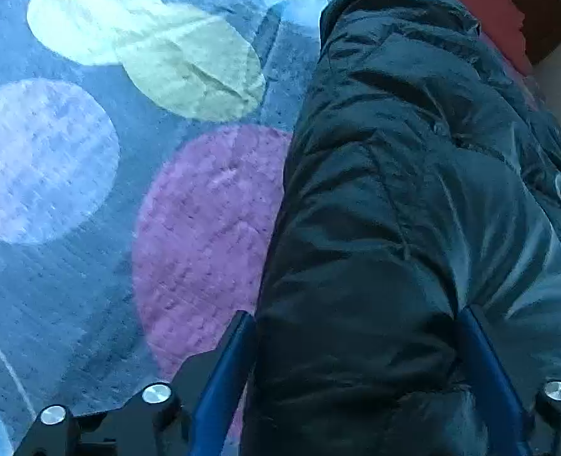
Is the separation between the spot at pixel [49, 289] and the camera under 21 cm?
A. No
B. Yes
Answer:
B
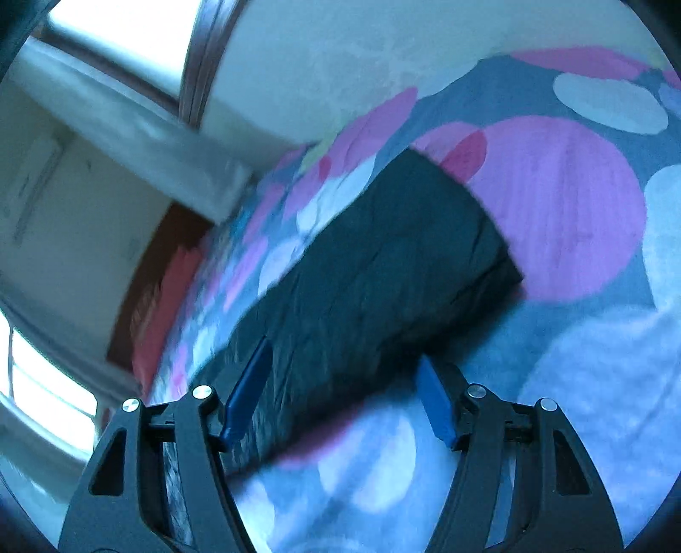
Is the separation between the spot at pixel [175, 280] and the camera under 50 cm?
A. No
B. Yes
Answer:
A
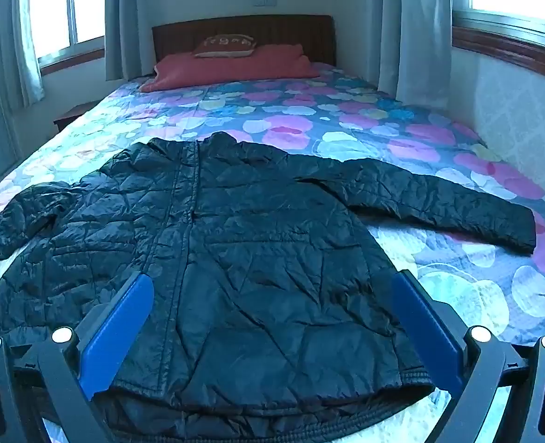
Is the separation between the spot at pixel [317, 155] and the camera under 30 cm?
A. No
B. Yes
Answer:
A
